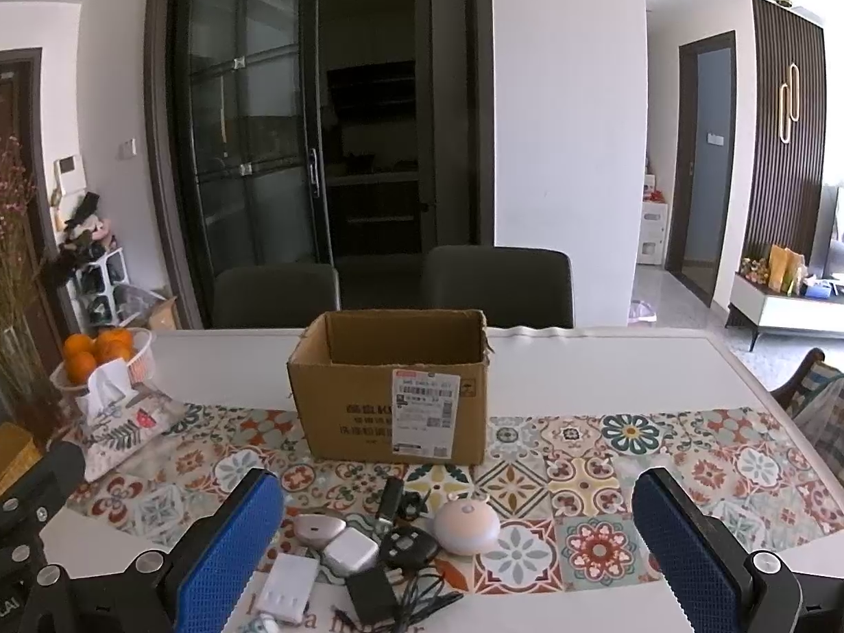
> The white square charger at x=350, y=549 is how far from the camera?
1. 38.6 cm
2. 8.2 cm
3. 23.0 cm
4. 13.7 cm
1.
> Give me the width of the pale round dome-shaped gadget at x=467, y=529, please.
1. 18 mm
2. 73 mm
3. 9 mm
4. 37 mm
2.
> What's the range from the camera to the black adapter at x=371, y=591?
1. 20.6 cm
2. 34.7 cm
2.
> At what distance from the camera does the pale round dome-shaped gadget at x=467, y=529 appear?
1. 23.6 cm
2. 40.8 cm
2.
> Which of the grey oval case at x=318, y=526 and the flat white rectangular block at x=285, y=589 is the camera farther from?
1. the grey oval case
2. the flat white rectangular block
1.
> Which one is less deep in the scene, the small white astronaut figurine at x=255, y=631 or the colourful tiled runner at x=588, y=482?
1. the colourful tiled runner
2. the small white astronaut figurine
2.
